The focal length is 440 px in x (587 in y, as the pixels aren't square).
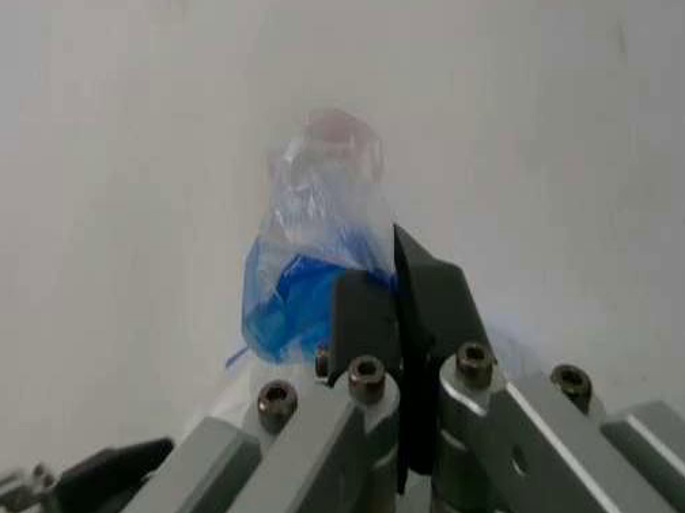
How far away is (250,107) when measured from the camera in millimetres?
490

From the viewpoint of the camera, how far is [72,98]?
606 mm

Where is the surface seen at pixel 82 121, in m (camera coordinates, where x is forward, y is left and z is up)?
(0.598, 0.357, 0.139)

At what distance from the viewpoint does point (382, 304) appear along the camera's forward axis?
114 mm

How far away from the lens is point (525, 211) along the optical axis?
1.229 feet

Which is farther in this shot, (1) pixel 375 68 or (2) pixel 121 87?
(2) pixel 121 87

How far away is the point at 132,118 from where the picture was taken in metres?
0.561

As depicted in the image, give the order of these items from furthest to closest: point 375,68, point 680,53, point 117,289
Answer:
point 117,289, point 375,68, point 680,53

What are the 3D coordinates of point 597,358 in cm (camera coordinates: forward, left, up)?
(34.9, -20.3, -6.1)

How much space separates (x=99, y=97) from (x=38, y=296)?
0.772ft

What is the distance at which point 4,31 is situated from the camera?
666mm

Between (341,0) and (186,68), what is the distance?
0.205 metres

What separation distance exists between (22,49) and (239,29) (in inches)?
15.56

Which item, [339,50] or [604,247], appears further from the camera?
[339,50]

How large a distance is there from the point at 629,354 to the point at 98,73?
2.135 feet

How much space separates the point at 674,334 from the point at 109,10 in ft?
2.237

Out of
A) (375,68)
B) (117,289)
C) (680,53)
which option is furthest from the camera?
(117,289)

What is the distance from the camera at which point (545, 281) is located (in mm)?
366

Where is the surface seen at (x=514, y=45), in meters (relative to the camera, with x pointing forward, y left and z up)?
(0.381, -0.150, 0.138)

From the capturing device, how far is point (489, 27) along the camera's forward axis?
0.390 m

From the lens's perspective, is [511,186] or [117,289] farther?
[117,289]

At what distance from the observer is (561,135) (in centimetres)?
36.5

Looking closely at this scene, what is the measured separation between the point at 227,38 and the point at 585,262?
410 millimetres
